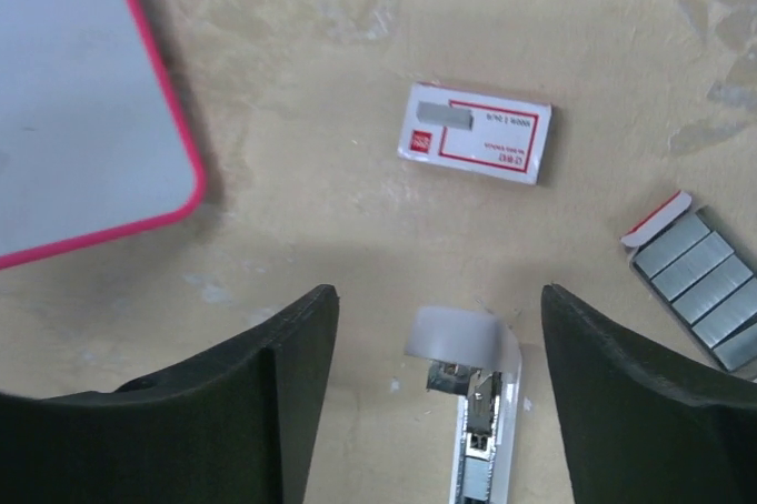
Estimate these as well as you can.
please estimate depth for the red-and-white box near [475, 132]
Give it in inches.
9 inches

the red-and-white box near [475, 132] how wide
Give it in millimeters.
35 millimeters

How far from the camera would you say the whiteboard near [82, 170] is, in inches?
9 inches

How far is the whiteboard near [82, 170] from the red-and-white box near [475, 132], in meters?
0.20 meters

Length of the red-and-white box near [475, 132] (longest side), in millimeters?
68 millimeters

